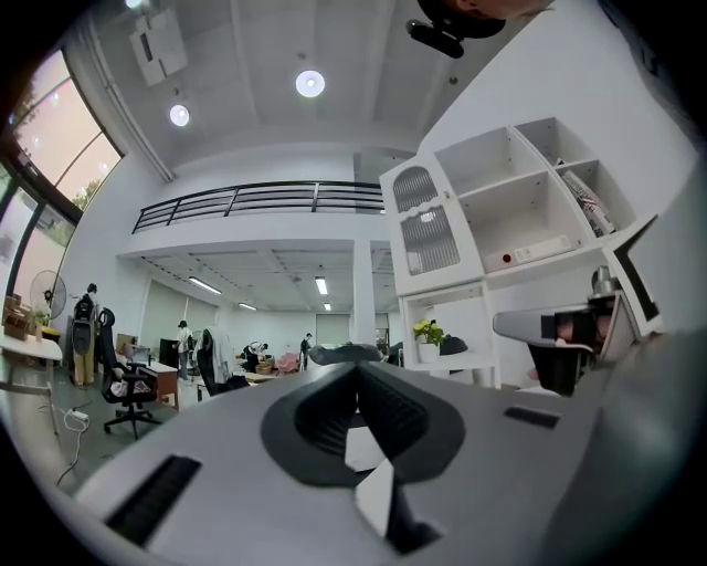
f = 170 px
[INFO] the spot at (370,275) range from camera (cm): 205.9
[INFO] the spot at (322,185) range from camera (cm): 269.5
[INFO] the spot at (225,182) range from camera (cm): 256.7
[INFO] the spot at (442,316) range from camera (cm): 164.0
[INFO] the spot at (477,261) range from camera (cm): 44.8
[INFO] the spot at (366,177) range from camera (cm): 372.5
